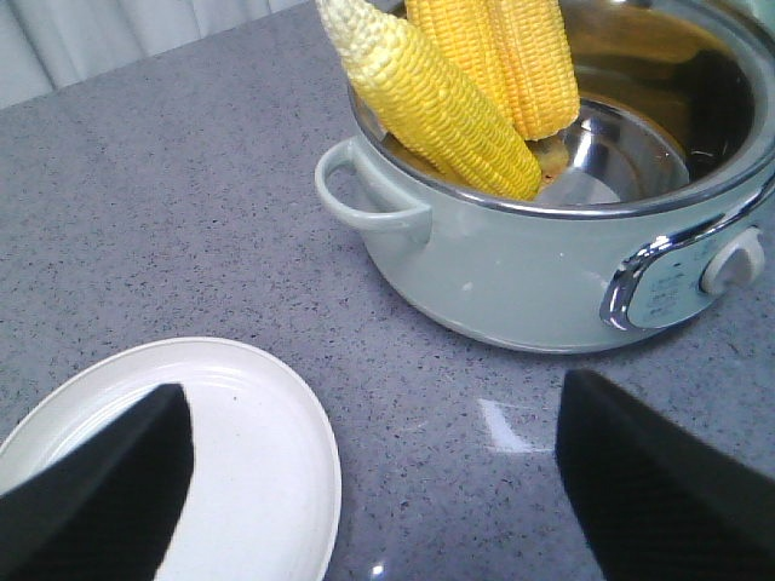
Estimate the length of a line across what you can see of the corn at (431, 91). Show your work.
Physical size ≈ 4.4 cm
Endpoints: (392, 132), (456, 66)
Size in pixels = √((456 − 392)² + (132 − 66)²) = 92 px
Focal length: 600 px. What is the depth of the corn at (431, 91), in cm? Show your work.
Depth = focal length × physical size / size in pixels = 600 × 4.4 / 92 = 28.7 cm
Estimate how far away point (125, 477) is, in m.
0.090
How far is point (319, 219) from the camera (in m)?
0.467
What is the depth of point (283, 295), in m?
0.421
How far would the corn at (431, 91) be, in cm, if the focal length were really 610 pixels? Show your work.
Depth = focal length × physical size / size in pixels = 610 × 4.4 / 92 = 29.2 cm
